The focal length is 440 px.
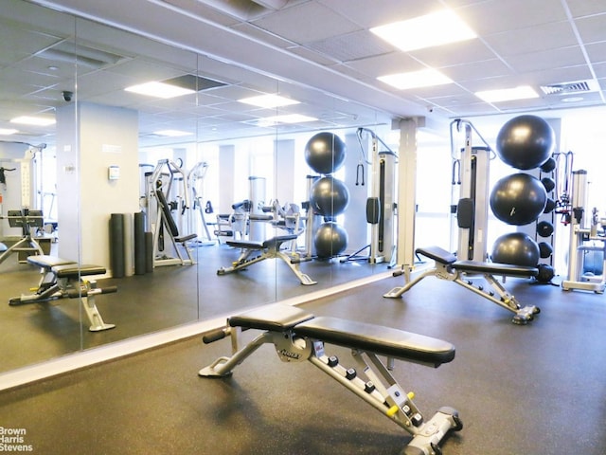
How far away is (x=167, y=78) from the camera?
4152 mm

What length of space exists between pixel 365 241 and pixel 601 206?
383cm

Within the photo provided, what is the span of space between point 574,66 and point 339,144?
2981 mm

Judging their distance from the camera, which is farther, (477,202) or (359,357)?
(477,202)

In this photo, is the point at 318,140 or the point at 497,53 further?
the point at 318,140

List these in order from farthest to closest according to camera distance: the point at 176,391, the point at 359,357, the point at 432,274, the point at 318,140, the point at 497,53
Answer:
the point at 318,140
the point at 432,274
the point at 497,53
the point at 176,391
the point at 359,357

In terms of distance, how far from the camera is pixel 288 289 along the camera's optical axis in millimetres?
5027

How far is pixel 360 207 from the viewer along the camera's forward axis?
7652 millimetres

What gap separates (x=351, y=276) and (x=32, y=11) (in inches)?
175

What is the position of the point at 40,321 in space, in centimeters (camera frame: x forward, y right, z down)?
(351, -212, 76)

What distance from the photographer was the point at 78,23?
2.88 m

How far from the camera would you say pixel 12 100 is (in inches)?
137

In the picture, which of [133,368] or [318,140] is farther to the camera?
[318,140]

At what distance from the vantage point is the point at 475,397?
2.46m

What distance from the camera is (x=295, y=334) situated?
85.5 inches

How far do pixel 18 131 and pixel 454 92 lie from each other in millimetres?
4434

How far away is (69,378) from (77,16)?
2.28m

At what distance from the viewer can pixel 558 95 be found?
5.18m

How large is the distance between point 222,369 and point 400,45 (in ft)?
9.30

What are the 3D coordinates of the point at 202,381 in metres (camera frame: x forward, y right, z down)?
(2.64, -0.61, 0.93)

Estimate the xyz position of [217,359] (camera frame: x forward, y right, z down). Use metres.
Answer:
(2.86, -0.56, 0.87)

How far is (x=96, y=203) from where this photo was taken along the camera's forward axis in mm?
3762

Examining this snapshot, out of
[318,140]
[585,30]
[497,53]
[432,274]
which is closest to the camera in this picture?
[585,30]
